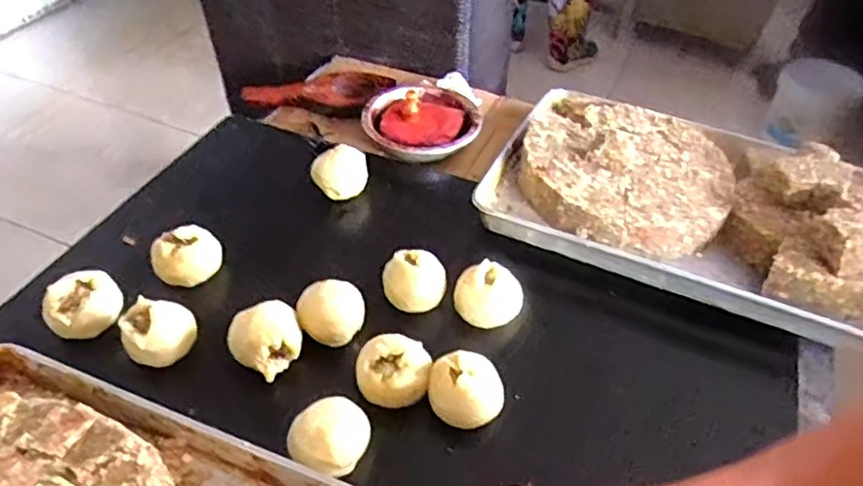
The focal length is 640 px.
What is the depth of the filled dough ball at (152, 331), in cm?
71.6
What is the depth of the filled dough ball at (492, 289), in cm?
77.5
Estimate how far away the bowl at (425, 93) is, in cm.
104.0
